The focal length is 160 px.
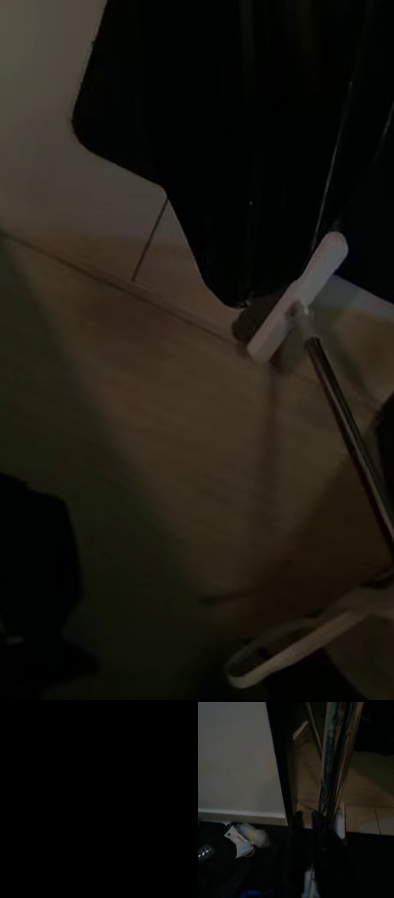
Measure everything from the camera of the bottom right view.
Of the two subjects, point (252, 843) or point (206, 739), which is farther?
point (252, 843)

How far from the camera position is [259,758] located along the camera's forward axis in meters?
0.51

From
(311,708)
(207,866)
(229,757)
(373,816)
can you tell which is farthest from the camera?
(373,816)

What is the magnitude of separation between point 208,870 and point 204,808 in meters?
0.28

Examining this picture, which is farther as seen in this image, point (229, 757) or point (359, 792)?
point (359, 792)

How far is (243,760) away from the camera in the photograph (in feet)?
1.72

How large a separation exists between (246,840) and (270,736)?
0.47 m

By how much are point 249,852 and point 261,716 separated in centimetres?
53.7

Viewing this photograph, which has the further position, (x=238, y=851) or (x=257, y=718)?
(x=238, y=851)

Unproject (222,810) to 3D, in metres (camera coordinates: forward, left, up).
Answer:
(0.765, 0.341, -0.051)

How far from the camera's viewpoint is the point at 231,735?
0.46 m

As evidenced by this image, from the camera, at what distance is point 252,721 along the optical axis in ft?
1.38

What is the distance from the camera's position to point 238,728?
0.44 meters

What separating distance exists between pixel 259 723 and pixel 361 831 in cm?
65.6

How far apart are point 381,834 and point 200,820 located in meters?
0.89

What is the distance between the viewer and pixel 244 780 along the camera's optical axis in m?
0.60

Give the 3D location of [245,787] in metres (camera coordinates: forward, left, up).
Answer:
(0.625, 0.189, 0.048)

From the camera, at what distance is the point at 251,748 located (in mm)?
487

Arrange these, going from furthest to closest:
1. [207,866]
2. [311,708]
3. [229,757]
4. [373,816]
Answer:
[373,816] → [207,866] → [229,757] → [311,708]

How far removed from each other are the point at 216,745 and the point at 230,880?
0.50 m

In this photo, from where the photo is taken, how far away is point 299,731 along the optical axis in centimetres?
88.3

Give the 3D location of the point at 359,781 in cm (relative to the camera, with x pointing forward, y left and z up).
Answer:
(97.2, -37.6, 10.6)

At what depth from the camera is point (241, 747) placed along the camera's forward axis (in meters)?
0.49
